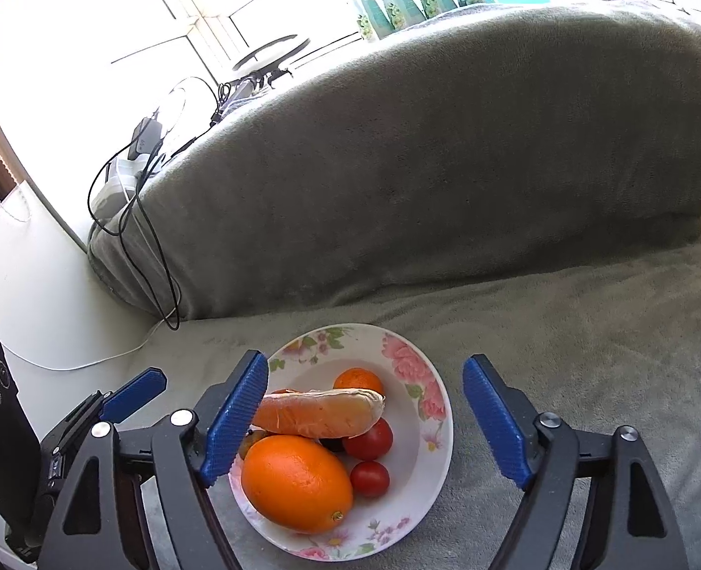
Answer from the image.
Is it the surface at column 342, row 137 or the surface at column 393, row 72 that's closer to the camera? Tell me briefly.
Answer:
The surface at column 393, row 72, it seems.
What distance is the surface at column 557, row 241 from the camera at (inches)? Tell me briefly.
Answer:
Close to 8.1 inches.
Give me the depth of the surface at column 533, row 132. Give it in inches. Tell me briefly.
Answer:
It's about 6.0 inches away.
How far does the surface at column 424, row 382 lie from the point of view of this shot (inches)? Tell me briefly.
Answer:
Its depth is about 7.3 inches.
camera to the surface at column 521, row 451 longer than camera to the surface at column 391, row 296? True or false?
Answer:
False
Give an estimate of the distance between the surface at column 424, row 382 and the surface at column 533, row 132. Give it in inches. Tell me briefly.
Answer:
roughly 7.0 inches
